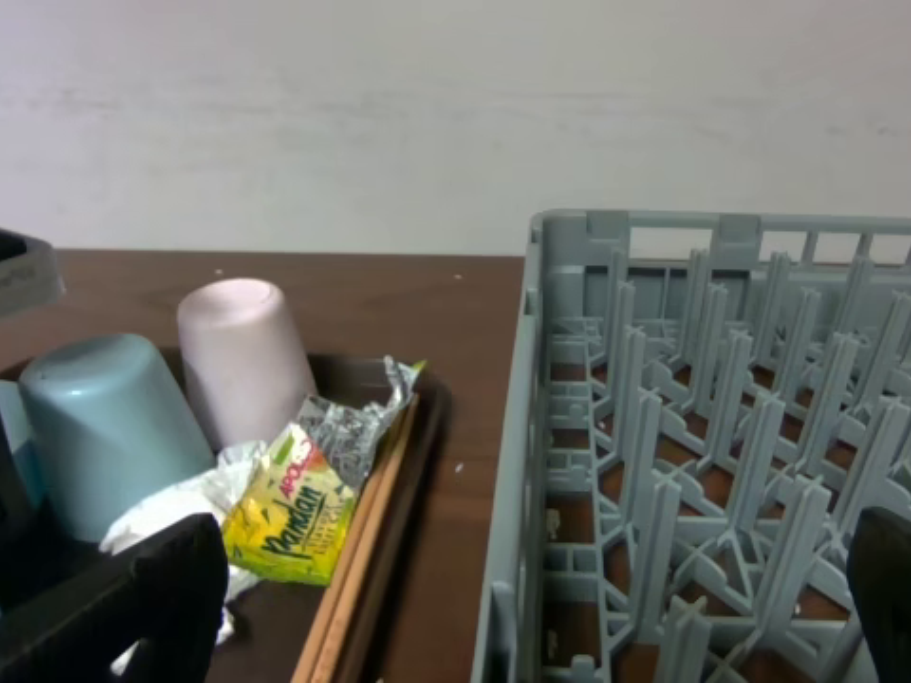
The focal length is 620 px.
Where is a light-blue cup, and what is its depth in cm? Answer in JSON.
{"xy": [118, 437], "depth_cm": 28.2}
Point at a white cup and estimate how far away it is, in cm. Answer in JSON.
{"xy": [249, 382], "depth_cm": 33.6}
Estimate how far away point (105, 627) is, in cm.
7.1
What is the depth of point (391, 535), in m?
0.305
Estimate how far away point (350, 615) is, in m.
0.262
